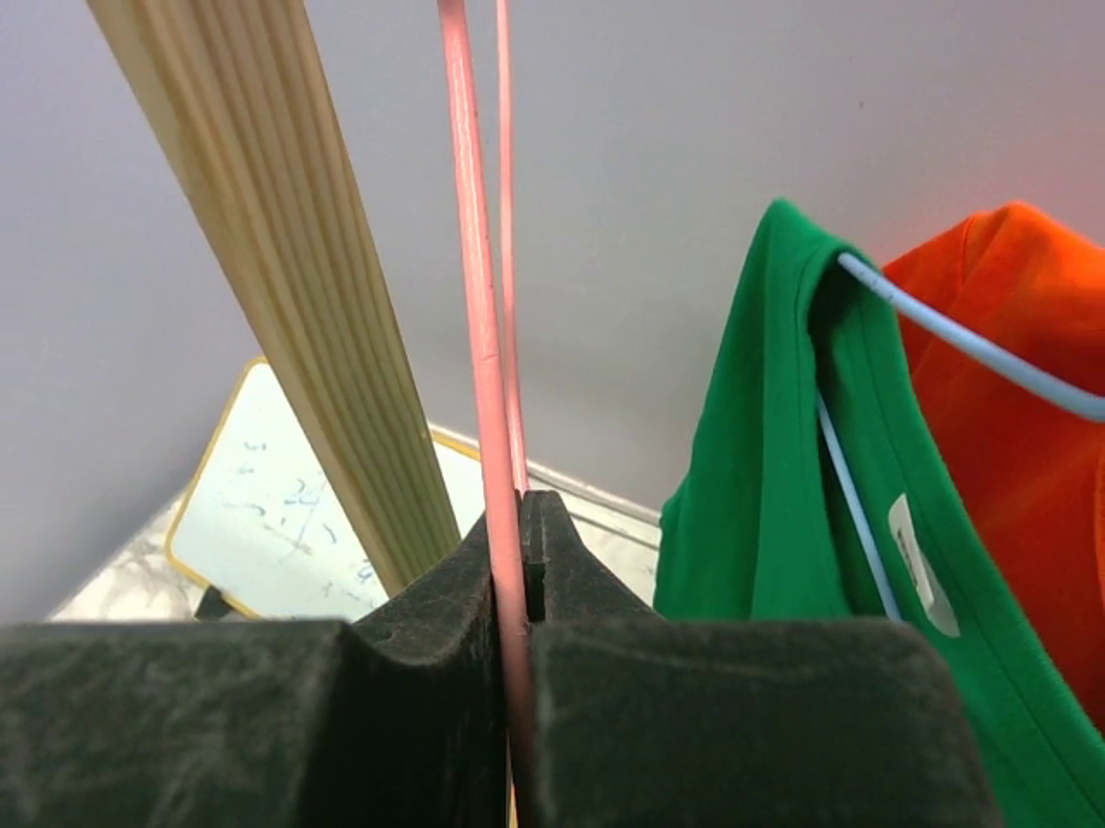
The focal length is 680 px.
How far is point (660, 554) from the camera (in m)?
0.462
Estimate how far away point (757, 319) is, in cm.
32.0
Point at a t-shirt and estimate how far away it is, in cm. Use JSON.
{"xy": [750, 495], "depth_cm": 36.3}
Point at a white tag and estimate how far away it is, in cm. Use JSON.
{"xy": [922, 573], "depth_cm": 16.5}
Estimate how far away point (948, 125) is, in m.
0.334
